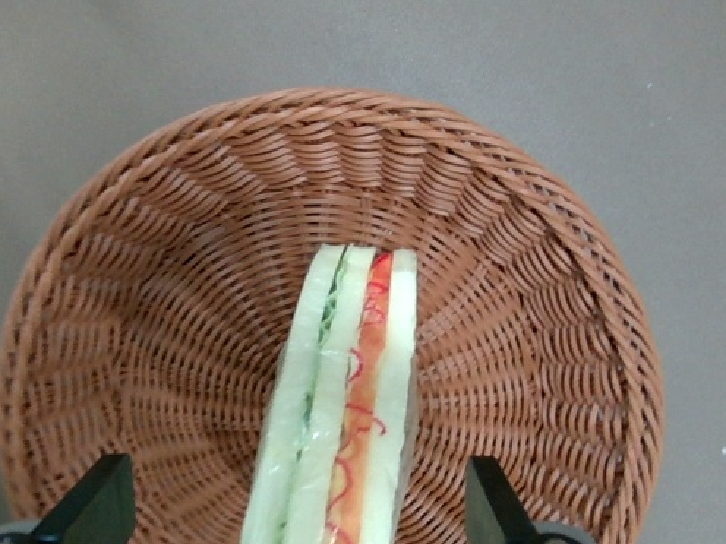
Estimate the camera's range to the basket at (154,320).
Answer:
28.3 centimeters.
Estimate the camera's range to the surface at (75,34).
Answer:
27.8 centimeters.
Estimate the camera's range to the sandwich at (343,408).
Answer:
20.6 centimeters.
